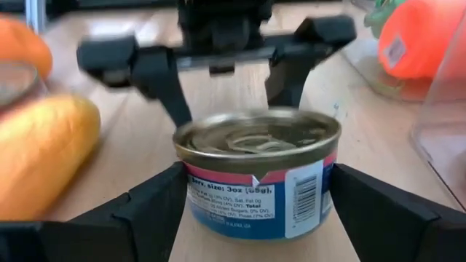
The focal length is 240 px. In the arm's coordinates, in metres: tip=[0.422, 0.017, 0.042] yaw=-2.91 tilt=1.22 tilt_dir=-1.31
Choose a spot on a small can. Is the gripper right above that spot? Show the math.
Small can: at (258, 172)
Where the gripper would land: (257, 224)
Offset right in the image ≈ 0.000 m
Offset up in the image ≈ -0.013 m, ignoring height (the point only appears above the landing spot because of the viewpoint)
Image right, in the arm's axes = (cos(yaw), sin(yaw)) = (cos(-2.91), sin(-2.91)) = (-0.973, -0.230)
Image up, in the arm's axes = (-sin(yaw), cos(yaw)) = (0.230, -0.973)
Move = offset right × image right + offset up × image up = 0.000 × (-0.973, -0.230) + (-0.013) × (0.230, -0.973) = (-0.003, 0.013) m
New position = tip + move = (0.422, 0.017) + (-0.003, 0.013) = (0.419, 0.030) m
Length of the move = √((-0.003)² + 0.013²) = 0.013 m
Lined up (within 0.02 m)? 0.013 < 0.02, so yes
